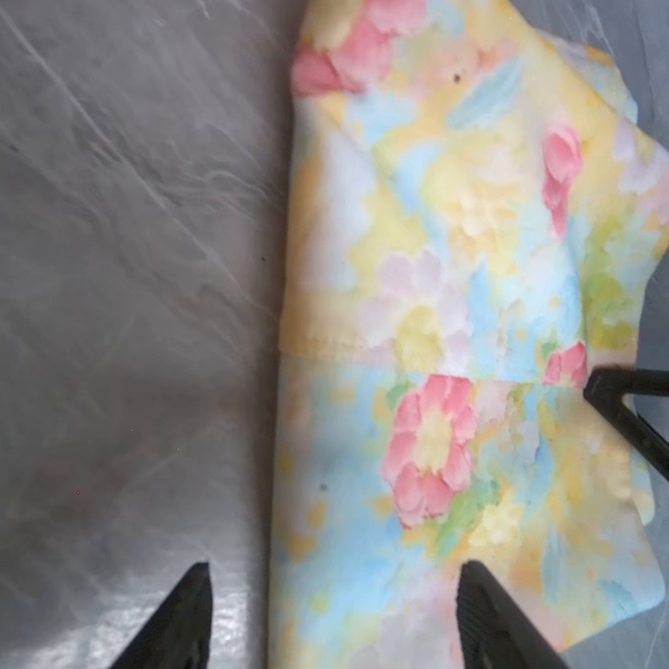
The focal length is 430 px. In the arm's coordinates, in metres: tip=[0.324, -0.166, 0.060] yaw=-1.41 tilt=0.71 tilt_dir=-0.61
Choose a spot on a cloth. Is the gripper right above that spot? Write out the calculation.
Cloth: at (491, 202)
Going straight down, the gripper lands at: (288, 537)
Gap right in the image ≈ 0.065 m
Gap up in the image ≈ 0.095 m
Image right, in the arm's axes = (cos(yaw), sin(yaw)) = (cos(-1.41), sin(-1.41)) = (0.160, -0.987)
Image up, in the arm's axes = (-sin(yaw), cos(yaw)) = (0.987, 0.160)
Move = gap right · image right + gap up · image up = 0.065 · (0.160, -0.987) + 0.095 · (0.987, 0.160) = (0.104, -0.049) m
Target = tip + move = (0.324, -0.166) + (0.104, -0.049) = (0.428, -0.215) m
Length of the move = √(0.104² + (-0.049)²) = 0.115 m
Lined up (within 0.02 m)? 0.115 ≥ 0.02, so no
